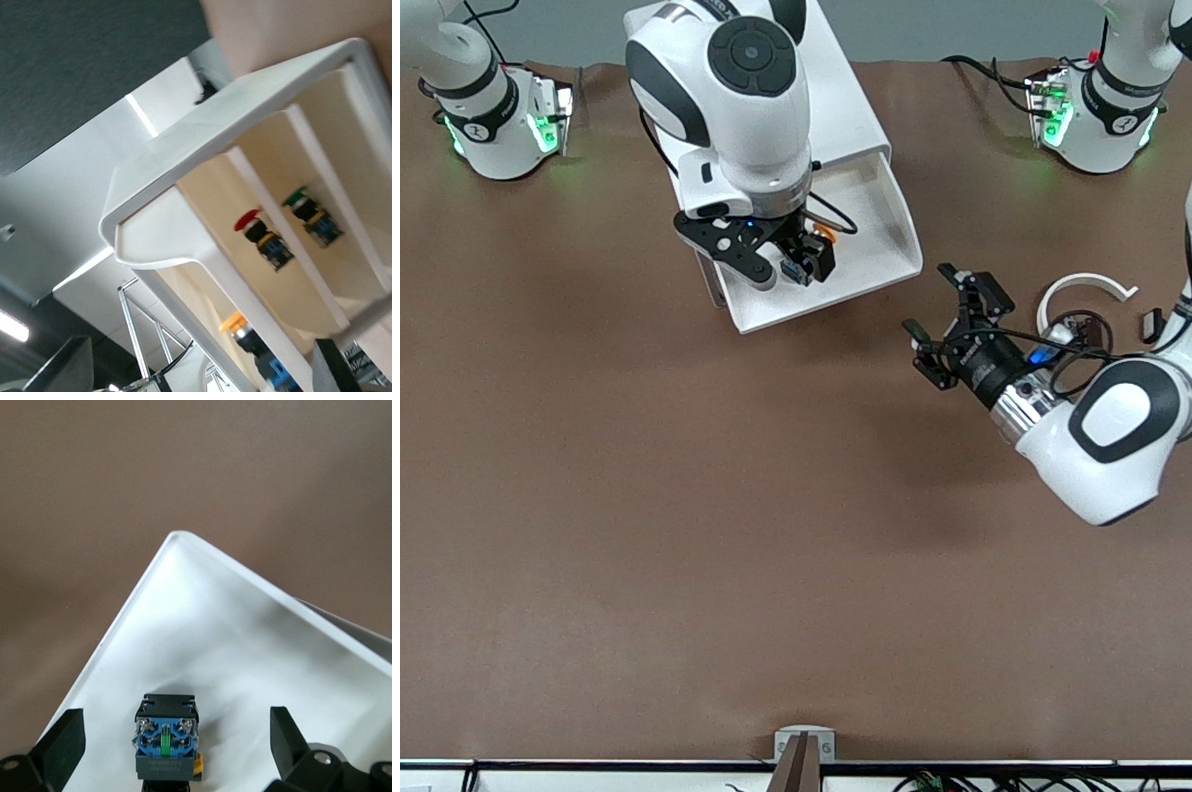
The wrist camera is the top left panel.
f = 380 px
the green-capped button at x=309, y=214 major axis length (millimeters) ... 78
the green-capped button at x=309, y=214 → the red-capped button at x=256, y=233 length (millimeters) ... 71
width across the green-capped button at x=309, y=214 (millimeters) ... 31
sensor-to-red-capped button at x=256, y=233 distance (millimeters) ... 455
